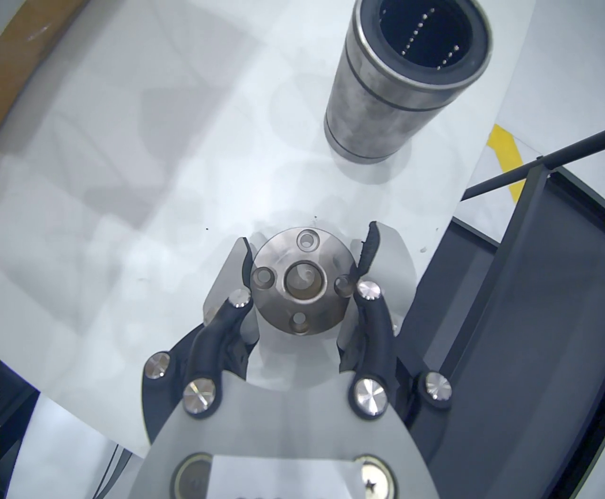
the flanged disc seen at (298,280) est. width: 0.048 m.
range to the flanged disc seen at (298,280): 0.112 m.
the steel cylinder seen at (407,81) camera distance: 0.072 m.
